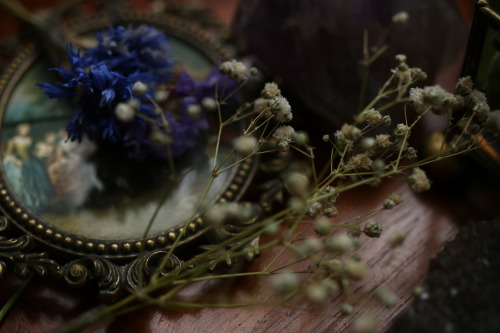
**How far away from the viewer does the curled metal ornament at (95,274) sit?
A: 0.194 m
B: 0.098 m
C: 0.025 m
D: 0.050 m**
A: 0.194 m

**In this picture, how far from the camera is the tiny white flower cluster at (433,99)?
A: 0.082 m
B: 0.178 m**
B: 0.178 m

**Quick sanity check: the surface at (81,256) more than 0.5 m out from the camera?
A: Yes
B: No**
B: No

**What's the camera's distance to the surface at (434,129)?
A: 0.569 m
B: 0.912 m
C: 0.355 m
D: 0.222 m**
D: 0.222 m

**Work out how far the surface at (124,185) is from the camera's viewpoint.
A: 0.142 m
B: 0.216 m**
B: 0.216 m

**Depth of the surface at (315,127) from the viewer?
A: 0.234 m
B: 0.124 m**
A: 0.234 m

